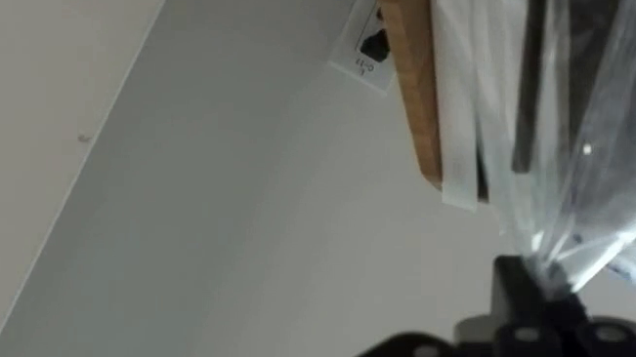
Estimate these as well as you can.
- Tell me the distance from the viewpoint to the surface at (269, 327).
- About 72.2 cm from the camera.
- Depth reading at the surface at (191, 220)?
- 71.4 cm.
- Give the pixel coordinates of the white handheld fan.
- I don't see any white handheld fan in this image.
- Locate the pack with one point.
- (531, 210)
